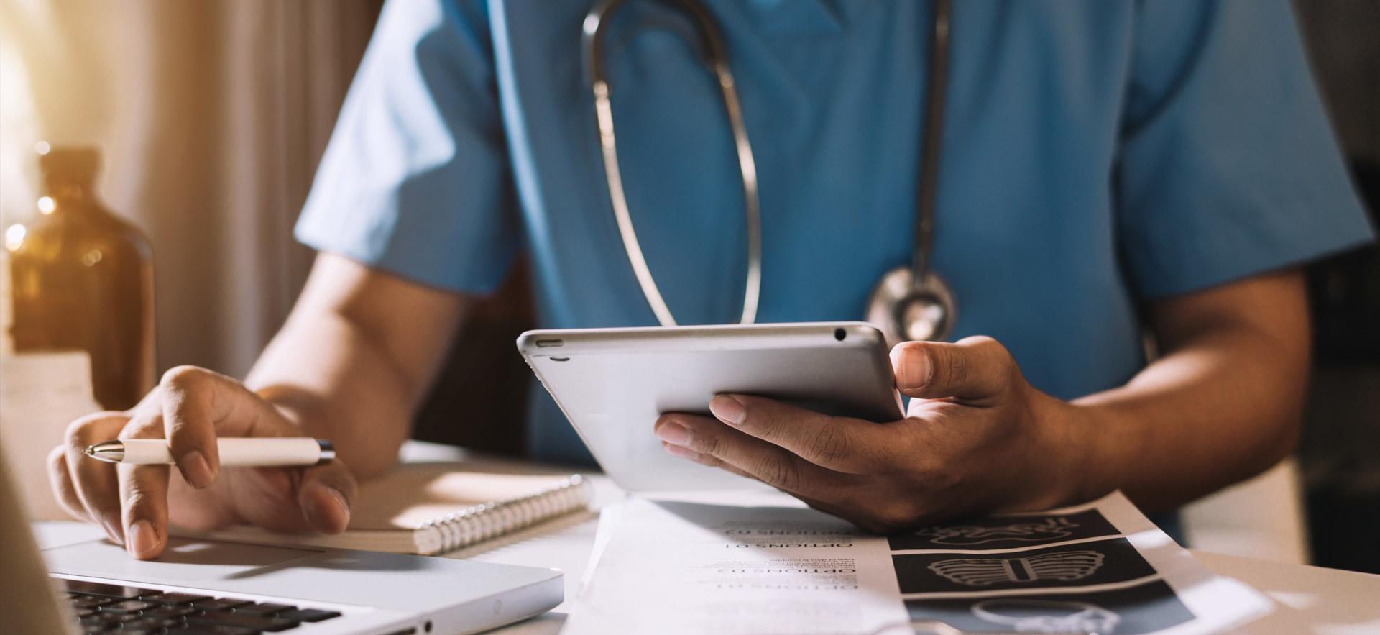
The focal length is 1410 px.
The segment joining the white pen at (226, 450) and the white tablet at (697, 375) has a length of 28.1 cm.
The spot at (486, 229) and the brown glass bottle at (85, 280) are 32.4 cm apart.
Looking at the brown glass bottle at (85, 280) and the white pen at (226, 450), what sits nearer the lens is the white pen.
